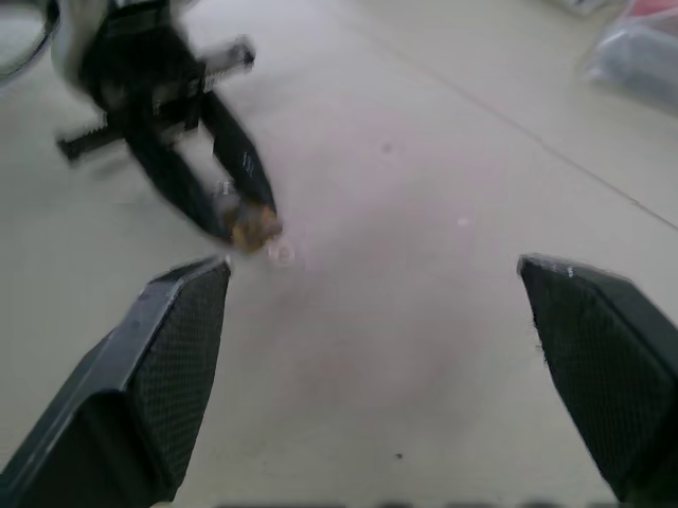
Q1. I want the one farther from the camera, pixel (195, 182) or pixel (173, 340).
A1. pixel (195, 182)

Q2. what depth is pixel (331, 424) at
(in meters) Just the number.
A2. 0.143

Q3. Which of pixel (218, 120) and pixel (664, 401) is at the greater distance from the camera?
A3. pixel (218, 120)

Q4. How far is pixel (251, 199) from me, looking through this camera? (in meters) Just the number.
A4. 0.206

Q5. Checking: how far is pixel (163, 84) from my camera right now? (in meters) Just the number.
A5. 0.188

Q6. From pixel (218, 120), how far is pixel (195, 182)? (in meters) Just the number.
A6. 0.048

Q7. Please give distance of pixel (251, 199) from pixel (163, 84). (in meters) Just the number.
A7. 0.065

